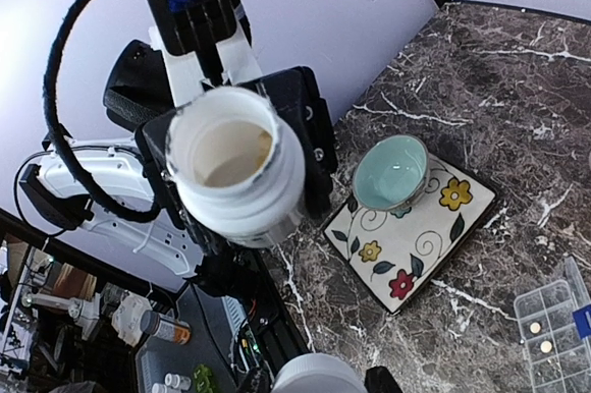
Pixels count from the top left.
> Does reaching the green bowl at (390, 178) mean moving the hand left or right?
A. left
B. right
B
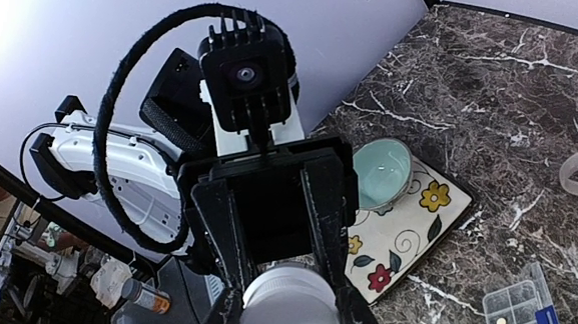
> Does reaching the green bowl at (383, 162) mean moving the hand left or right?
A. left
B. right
B
